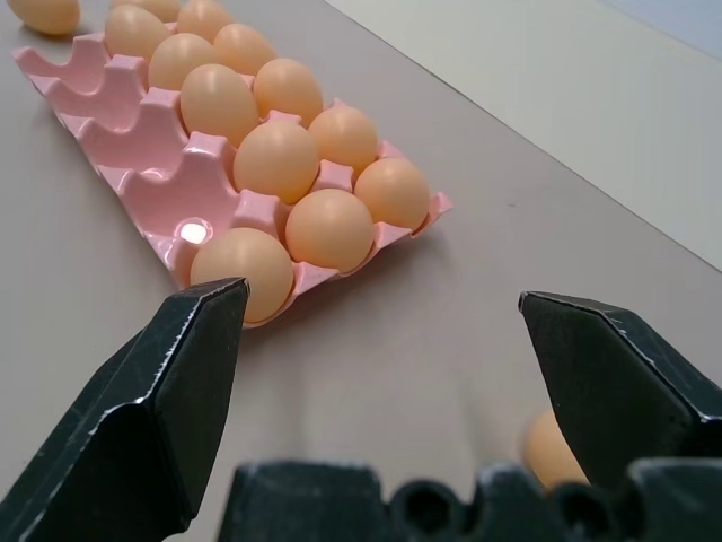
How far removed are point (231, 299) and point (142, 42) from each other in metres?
0.259

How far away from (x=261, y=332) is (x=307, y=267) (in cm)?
3.7

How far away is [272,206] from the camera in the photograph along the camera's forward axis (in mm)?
205

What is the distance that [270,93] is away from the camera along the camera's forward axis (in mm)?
249

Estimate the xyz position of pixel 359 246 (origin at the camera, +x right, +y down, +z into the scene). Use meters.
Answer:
(0.002, -0.010, 0.197)

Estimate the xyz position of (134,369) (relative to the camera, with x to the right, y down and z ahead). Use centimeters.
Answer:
(-3.0, 1.4, 6.0)

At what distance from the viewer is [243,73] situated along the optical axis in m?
0.275

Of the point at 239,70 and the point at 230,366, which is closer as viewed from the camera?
the point at 230,366

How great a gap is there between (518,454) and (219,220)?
16.5 cm

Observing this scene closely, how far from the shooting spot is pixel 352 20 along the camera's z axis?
1.408 ft

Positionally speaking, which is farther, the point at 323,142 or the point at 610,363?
the point at 323,142

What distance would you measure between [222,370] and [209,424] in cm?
1.1

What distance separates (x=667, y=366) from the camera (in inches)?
2.48

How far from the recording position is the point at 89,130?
0.715 ft

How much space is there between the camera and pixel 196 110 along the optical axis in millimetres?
227

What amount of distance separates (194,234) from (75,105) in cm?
12.1

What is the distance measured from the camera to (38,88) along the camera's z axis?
0.773 feet

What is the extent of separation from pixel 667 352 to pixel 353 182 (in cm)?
17.9

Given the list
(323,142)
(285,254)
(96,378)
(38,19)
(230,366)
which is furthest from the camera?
(38,19)

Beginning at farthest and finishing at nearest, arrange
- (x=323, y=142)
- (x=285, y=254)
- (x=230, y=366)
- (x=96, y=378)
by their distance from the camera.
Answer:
(x=323, y=142) → (x=285, y=254) → (x=230, y=366) → (x=96, y=378)

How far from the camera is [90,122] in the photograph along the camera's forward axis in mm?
220

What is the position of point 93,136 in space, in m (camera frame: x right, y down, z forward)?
(-0.130, -0.066, 0.219)

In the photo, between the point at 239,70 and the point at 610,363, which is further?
the point at 239,70
